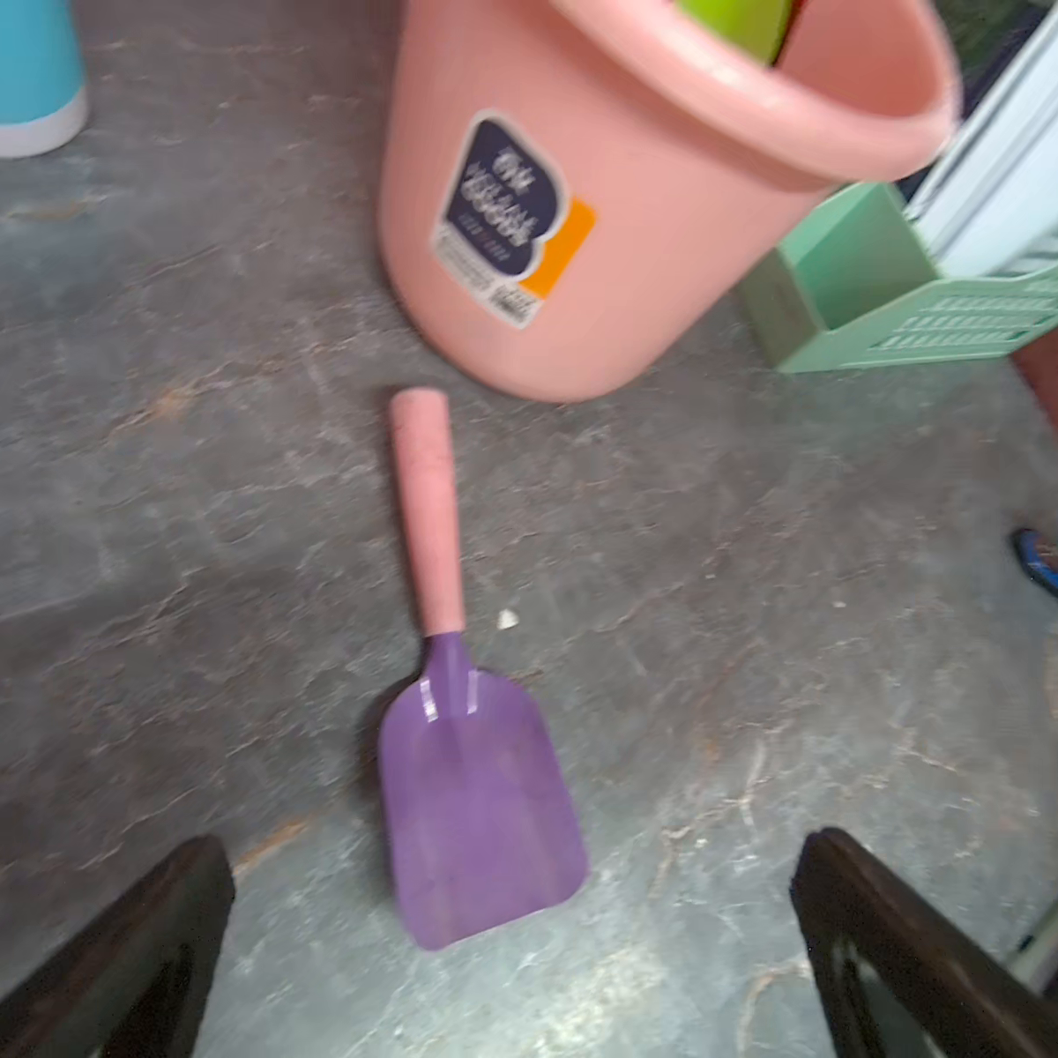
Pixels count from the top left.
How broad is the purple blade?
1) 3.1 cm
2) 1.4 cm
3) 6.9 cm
3
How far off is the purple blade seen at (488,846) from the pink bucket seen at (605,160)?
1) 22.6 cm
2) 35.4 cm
1
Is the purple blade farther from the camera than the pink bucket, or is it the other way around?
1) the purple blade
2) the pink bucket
1
